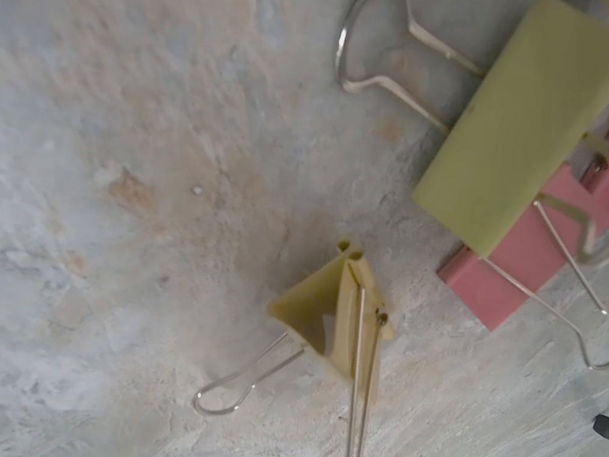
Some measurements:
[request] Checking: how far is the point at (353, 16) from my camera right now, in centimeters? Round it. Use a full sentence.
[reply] The distance between the camera and the point at (353, 16) comes out to 8 cm.
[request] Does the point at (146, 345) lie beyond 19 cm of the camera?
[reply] no
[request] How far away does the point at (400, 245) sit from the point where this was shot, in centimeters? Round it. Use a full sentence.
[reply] The distance from the camera to the point at (400, 245) is 12 cm.
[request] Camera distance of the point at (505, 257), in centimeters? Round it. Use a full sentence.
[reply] The point at (505, 257) lies at roughly 12 cm from the camera.
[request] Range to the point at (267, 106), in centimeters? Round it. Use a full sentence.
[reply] In this image, the depth of the point at (267, 106) is roughly 8 cm.
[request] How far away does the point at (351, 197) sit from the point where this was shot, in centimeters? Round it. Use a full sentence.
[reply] The distance between the camera and the point at (351, 197) comes out to 10 cm.
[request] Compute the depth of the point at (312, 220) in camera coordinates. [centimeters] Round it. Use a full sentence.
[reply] Measured from the camera, the point at (312, 220) is 10 cm away.
